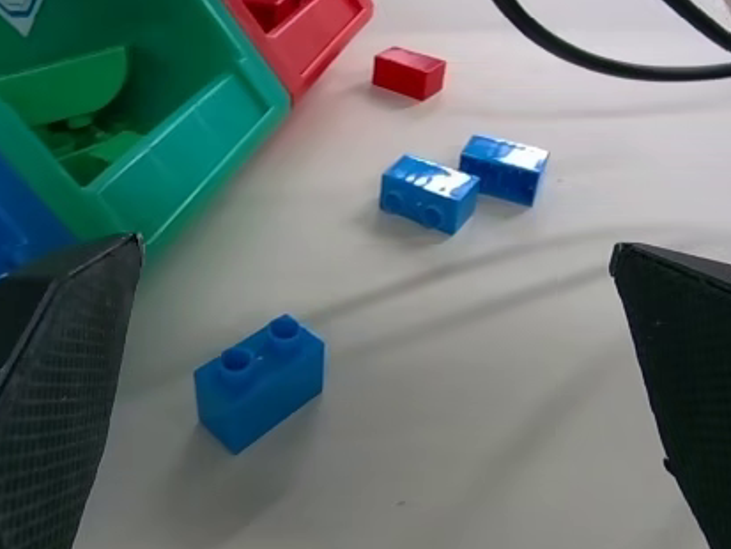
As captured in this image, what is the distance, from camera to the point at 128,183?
18.7 cm

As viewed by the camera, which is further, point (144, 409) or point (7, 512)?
point (144, 409)

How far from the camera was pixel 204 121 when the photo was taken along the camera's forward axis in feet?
0.725

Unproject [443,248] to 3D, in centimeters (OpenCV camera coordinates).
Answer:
(2.7, -0.9, 24.7)

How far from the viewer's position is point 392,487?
170 millimetres

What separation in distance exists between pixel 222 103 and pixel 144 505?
0.428 ft

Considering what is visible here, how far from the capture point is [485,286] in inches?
9.14

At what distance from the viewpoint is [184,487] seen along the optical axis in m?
0.166

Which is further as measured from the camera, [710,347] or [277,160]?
[277,160]

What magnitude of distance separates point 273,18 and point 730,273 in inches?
9.94

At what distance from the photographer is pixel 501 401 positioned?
0.193 metres

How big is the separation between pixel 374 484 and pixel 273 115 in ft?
0.450

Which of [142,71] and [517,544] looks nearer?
[517,544]

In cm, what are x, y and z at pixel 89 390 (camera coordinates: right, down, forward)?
(-3.2, 1.3, 7.9)

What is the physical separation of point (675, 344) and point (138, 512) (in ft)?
0.405

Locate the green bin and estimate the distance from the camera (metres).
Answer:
[181,77], 0.253 metres

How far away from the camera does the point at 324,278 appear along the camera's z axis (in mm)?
229

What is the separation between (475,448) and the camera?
18.0 centimetres
